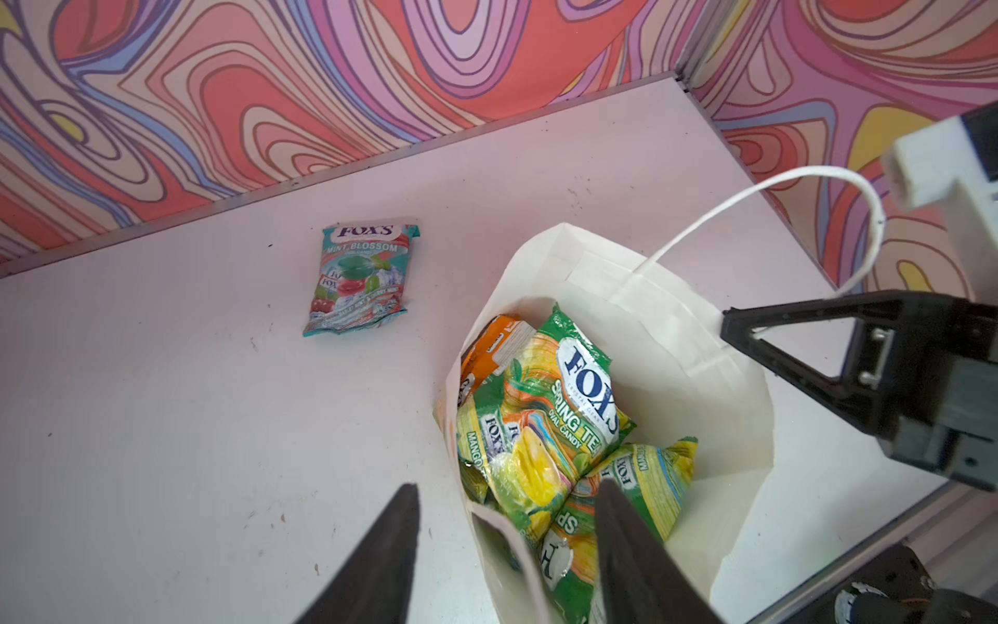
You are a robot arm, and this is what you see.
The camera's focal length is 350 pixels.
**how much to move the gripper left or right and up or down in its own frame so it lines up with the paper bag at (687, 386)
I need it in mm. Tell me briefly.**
Shift 143 millimetres right and 81 millimetres down.

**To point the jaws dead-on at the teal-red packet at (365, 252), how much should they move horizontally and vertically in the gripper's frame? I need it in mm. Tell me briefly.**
Move 175 millimetres left and 59 millimetres down.

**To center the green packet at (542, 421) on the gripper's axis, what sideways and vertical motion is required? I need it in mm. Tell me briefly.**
Move 31 millimetres right and 94 millimetres down.

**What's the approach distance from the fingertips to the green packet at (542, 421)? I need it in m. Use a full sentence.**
The approach depth from the fingertips to the green packet at (542, 421) is about 0.129 metres.

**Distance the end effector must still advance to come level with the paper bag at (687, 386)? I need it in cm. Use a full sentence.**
To be level with the paper bag at (687, 386), the gripper must still advance 14.7 centimetres.

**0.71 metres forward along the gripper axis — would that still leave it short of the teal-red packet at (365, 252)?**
nope

